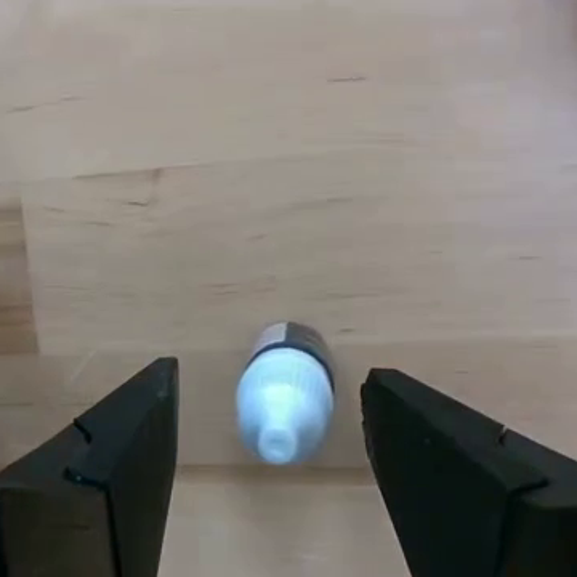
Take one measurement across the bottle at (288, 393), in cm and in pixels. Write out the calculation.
Actual size ≈ 1.8 cm
Opposite edges: (236, 393), (332, 393)
Size in pixels = 332 − 236 = 96 px
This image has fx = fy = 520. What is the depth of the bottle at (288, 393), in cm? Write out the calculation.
Depth = focal length × actual size / size in pixels = 520 × 1.8 / 96 = 9.8 cm
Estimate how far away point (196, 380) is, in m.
0.139
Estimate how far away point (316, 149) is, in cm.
12.5
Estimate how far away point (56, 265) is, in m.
0.142
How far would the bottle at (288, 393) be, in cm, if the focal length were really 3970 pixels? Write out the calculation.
Depth = focal length × actual size / size in pixels = 3970 × 1.8 / 96 = 74.4 cm
